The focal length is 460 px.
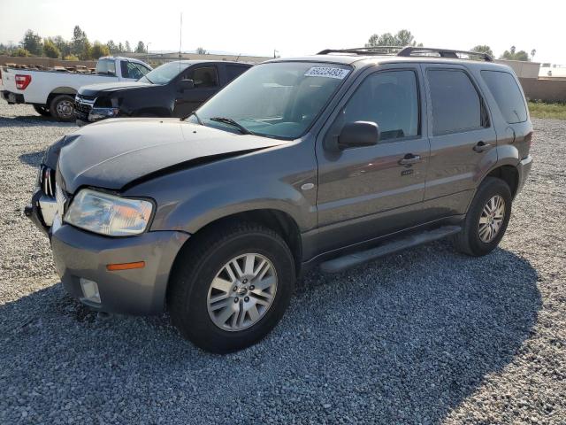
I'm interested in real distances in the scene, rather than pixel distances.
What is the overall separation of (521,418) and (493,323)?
100 centimetres

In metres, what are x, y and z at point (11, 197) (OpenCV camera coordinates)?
(-3.41, -0.19, 5.81)

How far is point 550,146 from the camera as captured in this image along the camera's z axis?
12.6 metres

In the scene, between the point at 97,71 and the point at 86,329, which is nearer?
the point at 86,329

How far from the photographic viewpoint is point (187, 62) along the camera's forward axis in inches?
368

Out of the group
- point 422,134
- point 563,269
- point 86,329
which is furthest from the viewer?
point 563,269

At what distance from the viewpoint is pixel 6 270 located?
388 centimetres

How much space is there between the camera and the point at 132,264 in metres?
2.50

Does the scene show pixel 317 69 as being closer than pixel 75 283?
No

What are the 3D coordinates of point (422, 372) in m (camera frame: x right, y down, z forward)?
(0.87, 1.00, 2.90)

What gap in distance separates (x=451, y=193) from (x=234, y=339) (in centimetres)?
239

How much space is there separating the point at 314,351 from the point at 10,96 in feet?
41.7

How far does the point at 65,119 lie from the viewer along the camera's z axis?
12992 millimetres

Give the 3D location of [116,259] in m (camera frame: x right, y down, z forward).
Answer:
(-0.89, 0.25, 2.47)

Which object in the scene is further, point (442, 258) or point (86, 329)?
point (442, 258)

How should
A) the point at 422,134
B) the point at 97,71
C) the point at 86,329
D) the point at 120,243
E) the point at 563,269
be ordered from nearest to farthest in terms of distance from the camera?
1. the point at 120,243
2. the point at 86,329
3. the point at 422,134
4. the point at 563,269
5. the point at 97,71

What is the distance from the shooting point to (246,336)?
300 cm

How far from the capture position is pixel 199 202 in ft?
8.52

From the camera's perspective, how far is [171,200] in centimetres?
252

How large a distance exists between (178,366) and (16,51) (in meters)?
73.9

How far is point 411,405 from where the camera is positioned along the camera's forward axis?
8.56ft

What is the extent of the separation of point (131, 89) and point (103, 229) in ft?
21.8

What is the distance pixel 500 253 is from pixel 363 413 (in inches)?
122
